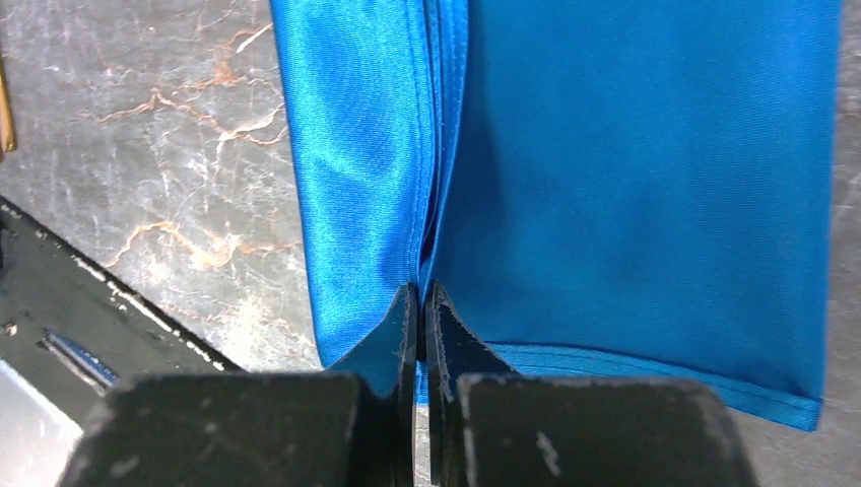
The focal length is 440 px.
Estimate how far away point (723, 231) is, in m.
0.131
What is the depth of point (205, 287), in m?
0.227
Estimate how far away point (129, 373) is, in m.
0.265
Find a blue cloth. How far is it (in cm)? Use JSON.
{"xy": [572, 166], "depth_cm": 14.5}
